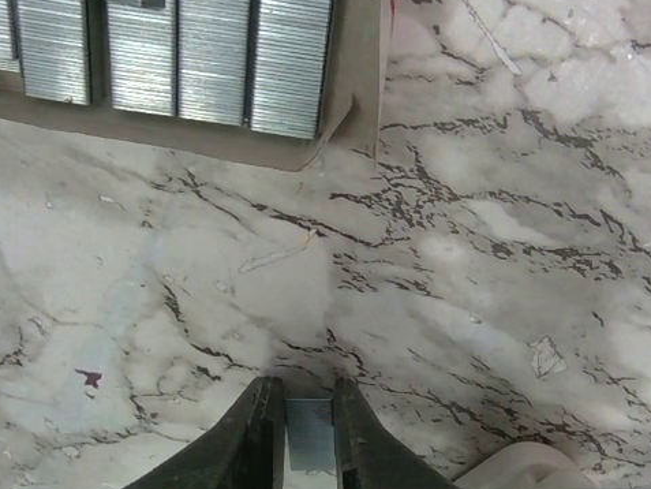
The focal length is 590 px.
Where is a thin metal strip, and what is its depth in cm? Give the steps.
Pixel: (291, 28)
Edge pixels: (256, 55), (324, 62)
Size in the image = √((324 - 256)² + (62 - 55)²) = 68 px
True size ≈ 1.2 cm
Distance = focal length · true size / size in the image = 590 · 1.2 / 68 = 10.4 cm
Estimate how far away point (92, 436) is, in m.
0.163
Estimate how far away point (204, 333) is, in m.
0.144
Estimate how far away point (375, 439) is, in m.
0.100
